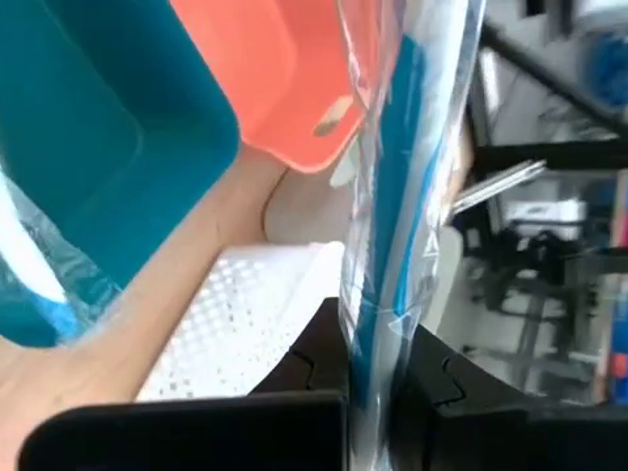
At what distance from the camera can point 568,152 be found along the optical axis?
0.621 meters

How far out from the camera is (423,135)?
61 millimetres

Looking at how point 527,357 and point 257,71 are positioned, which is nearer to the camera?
point 257,71

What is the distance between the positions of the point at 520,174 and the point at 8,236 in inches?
26.29

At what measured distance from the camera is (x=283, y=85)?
0.310m

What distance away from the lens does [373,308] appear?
71 mm

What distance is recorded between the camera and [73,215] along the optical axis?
0.202 metres

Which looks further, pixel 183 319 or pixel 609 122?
pixel 609 122

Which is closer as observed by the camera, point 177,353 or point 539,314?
point 177,353

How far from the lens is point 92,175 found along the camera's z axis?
207 mm

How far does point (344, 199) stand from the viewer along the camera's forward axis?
27.3 cm

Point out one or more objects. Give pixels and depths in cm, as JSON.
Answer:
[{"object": "teal tray", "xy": [68, 118], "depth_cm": 19.7}, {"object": "toothbrush", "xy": [403, 170], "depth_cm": 6.3}]

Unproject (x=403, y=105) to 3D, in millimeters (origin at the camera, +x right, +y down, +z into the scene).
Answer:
(13, -19, 60)

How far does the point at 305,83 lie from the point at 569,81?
44.2 centimetres

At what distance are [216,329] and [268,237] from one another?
3.70 inches

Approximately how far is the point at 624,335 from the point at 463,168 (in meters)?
2.851

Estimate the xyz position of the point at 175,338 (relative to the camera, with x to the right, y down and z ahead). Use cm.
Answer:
(-8.3, 6.2, 25.4)

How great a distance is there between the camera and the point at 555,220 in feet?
11.760
